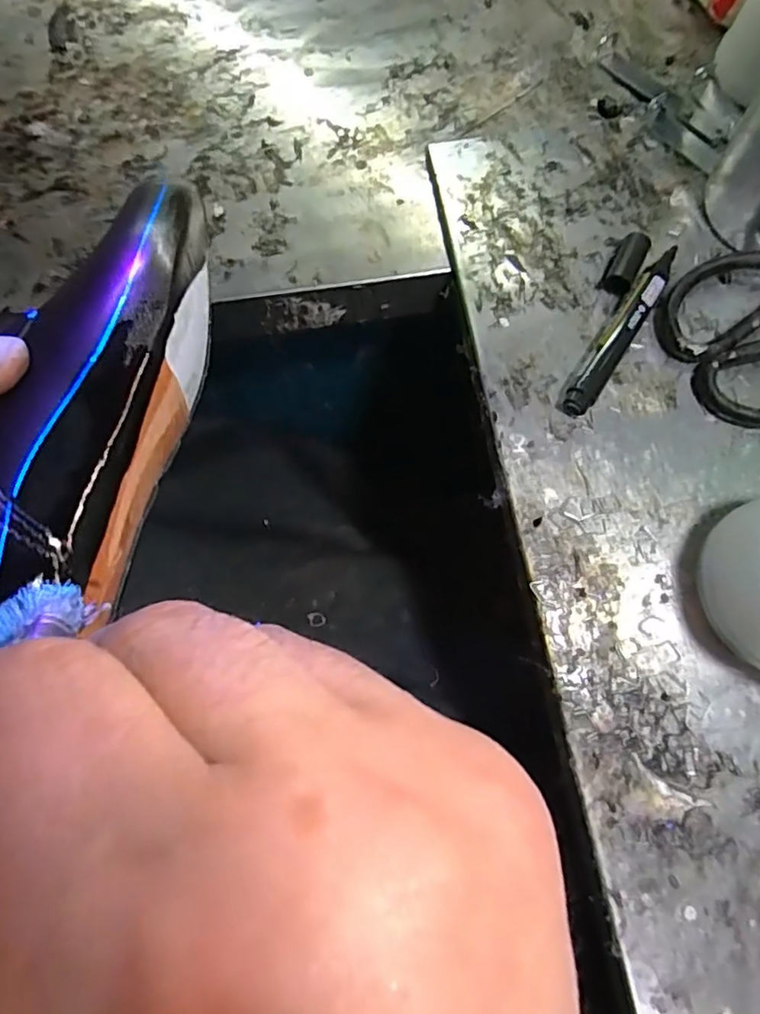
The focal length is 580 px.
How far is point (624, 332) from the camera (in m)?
0.33
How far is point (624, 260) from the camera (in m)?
0.34
